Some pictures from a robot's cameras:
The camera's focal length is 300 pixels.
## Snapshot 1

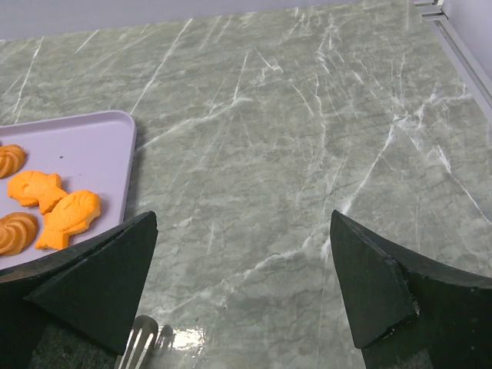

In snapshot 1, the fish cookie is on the left.
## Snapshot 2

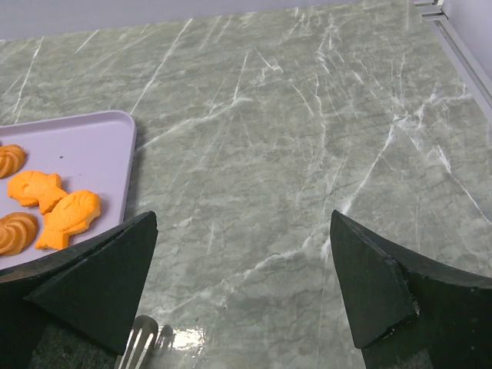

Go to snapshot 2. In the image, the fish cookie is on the left.
